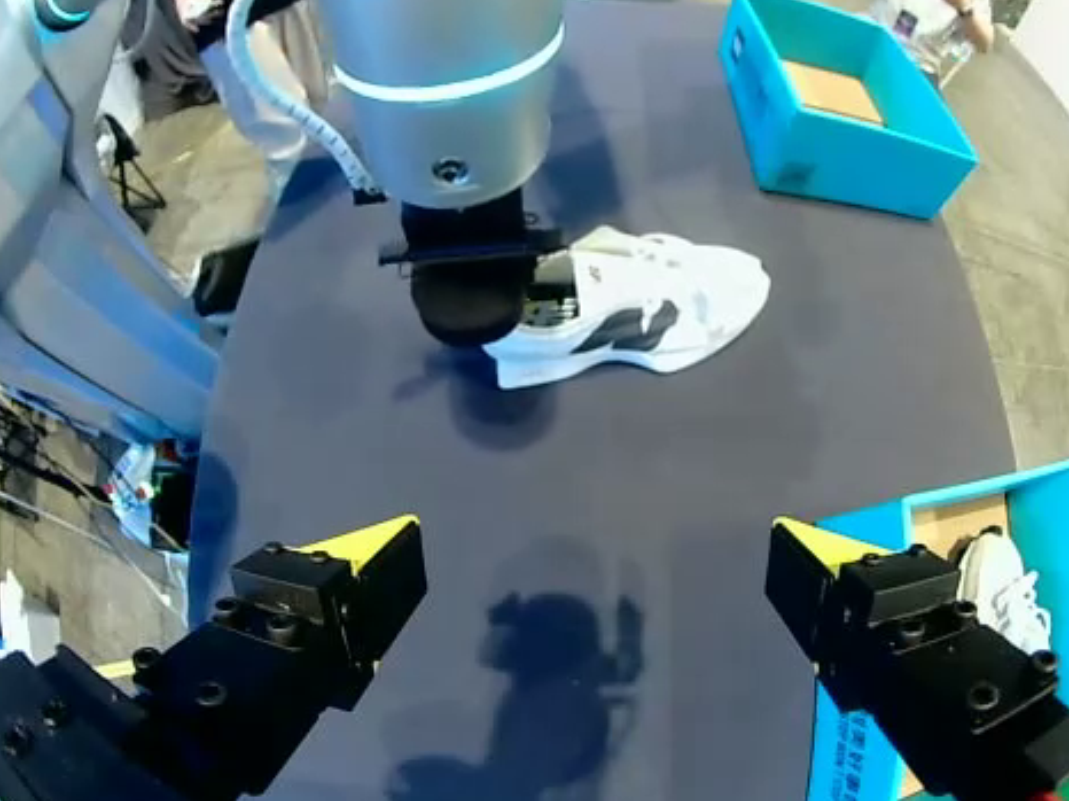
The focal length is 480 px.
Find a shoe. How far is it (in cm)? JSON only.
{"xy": [661, 301], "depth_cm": 40.5}
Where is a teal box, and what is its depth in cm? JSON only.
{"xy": [911, 164], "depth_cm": 49.5}
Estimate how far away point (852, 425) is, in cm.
45.5
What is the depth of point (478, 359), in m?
0.459
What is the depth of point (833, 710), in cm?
30.4
